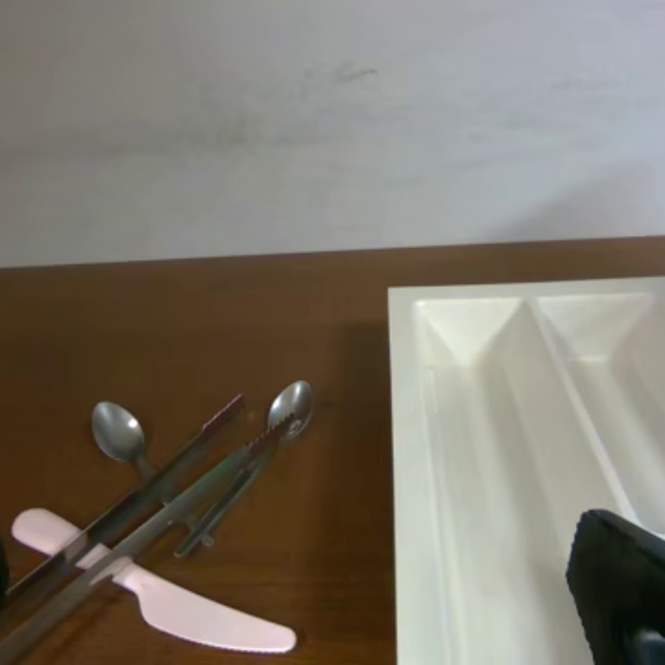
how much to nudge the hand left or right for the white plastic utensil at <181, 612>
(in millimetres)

50 mm to the left, approximately.

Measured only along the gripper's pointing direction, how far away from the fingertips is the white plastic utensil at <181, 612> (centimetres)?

Around 11.8 cm forward.

